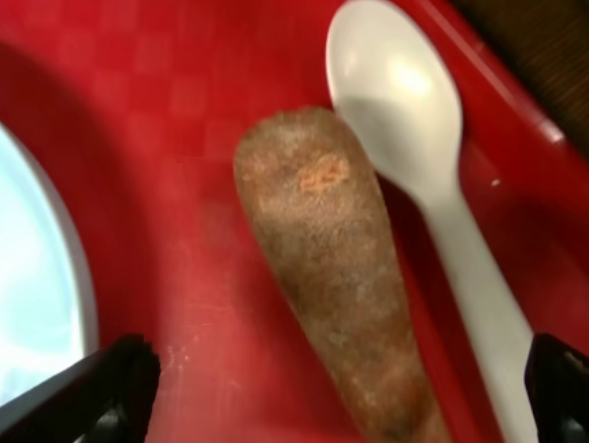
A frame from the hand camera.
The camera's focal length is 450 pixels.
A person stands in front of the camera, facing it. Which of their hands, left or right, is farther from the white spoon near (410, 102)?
Right.
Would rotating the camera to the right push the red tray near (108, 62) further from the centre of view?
Yes.
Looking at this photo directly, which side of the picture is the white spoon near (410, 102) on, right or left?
Right.
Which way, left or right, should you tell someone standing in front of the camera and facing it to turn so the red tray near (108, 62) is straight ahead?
Right.
